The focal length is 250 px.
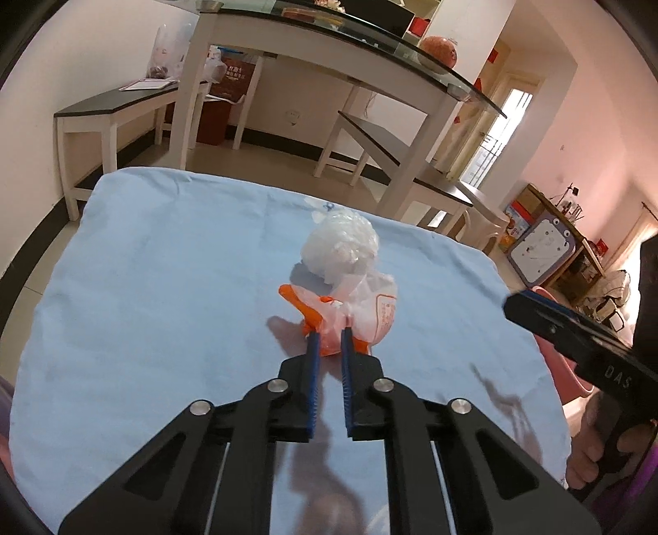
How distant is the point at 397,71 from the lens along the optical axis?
422 mm

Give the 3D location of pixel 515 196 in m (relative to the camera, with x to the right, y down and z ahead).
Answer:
(1.955, -0.780, 2.055)

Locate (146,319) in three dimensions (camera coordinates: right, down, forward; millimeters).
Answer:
(-109, 29, 120)

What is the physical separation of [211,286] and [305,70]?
169.1 centimetres

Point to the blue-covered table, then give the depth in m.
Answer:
(164, 288), 0.139 m

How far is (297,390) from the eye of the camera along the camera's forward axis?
8.0 cm

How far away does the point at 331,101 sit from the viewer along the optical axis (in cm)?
143.3

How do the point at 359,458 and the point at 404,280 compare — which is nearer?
the point at 359,458

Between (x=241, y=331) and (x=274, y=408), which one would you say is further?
(x=241, y=331)

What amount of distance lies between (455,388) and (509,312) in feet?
0.274

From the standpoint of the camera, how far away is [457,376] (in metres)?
0.184

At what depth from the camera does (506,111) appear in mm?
2151

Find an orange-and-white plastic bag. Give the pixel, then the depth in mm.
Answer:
(372, 315), 139 mm

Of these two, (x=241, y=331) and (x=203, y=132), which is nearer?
(x=241, y=331)

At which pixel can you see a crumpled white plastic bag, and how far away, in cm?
(341, 246), 16.7 cm

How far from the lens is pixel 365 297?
14.5 cm

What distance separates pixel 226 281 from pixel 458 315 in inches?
8.83

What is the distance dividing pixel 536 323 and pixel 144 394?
8.94 inches

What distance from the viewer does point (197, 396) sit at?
10.8 centimetres

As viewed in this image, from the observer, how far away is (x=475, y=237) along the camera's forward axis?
92.9cm
